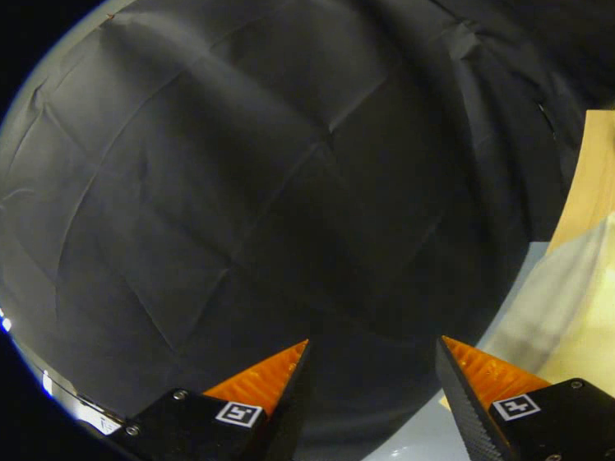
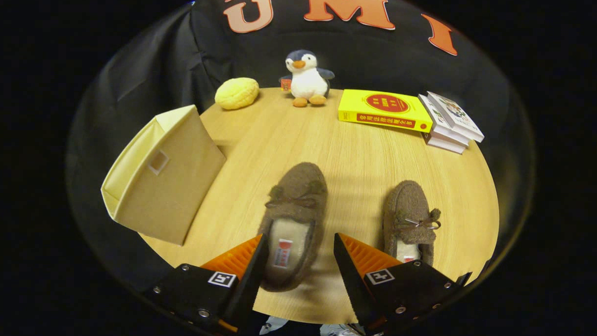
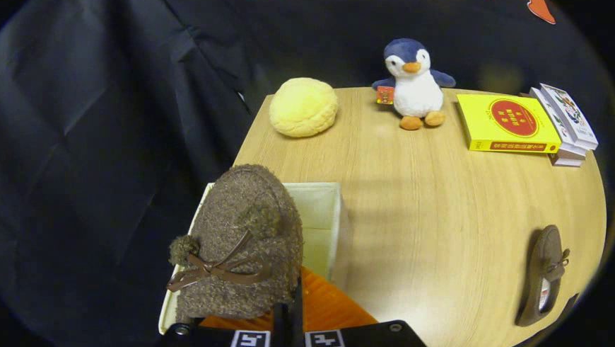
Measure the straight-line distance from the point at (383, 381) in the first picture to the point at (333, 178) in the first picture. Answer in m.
0.692 m
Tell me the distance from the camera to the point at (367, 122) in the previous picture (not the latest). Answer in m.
0.346 m
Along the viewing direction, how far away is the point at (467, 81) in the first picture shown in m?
0.533 m
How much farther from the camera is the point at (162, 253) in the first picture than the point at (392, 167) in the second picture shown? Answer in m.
0.229 m
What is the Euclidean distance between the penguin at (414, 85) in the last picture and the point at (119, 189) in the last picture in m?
0.854 m
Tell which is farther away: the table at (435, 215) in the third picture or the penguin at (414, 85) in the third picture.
the penguin
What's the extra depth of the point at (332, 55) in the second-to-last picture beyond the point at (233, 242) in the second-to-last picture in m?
0.236 m
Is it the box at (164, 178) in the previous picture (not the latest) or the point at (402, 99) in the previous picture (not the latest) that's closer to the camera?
the box at (164, 178) in the previous picture (not the latest)
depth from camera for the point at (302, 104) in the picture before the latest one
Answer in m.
0.439 m
